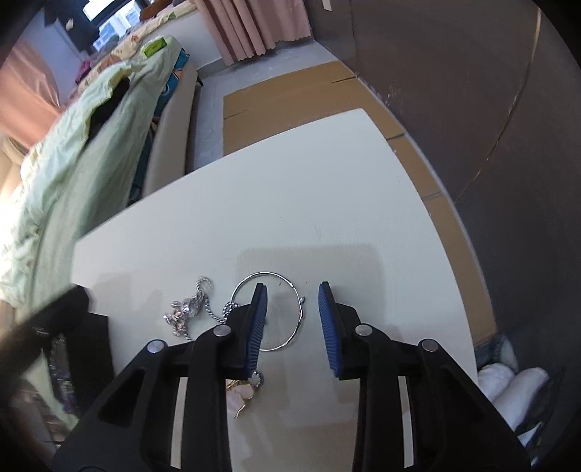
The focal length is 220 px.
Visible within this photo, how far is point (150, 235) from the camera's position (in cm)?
18.8

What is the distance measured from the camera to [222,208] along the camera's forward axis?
6.83 inches

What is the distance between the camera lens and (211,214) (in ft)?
0.571

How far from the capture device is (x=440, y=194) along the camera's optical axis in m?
0.569

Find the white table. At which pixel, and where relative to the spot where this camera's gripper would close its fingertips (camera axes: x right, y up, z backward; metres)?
(290, 203), offset (-0.002, 0.057, -0.028)

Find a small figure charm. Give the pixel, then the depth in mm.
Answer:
[189,310], 148 mm

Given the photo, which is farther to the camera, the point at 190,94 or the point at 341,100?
the point at 190,94

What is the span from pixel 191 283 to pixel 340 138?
0.165 metres

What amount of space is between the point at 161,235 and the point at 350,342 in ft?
0.600

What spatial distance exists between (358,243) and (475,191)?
528 mm

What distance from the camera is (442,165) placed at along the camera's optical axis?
537 millimetres

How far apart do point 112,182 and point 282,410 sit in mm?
520

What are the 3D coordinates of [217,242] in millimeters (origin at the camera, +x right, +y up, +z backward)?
(-56, -7, -163)

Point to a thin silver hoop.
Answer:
(267, 312)

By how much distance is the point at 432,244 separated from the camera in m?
0.120

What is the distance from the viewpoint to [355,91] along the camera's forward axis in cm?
81.9

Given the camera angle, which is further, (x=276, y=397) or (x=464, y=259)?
(x=464, y=259)

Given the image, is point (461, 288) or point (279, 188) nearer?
point (279, 188)

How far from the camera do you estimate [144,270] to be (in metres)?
0.175

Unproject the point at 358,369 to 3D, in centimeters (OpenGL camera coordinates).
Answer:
(2.4, -4.8, -6.5)
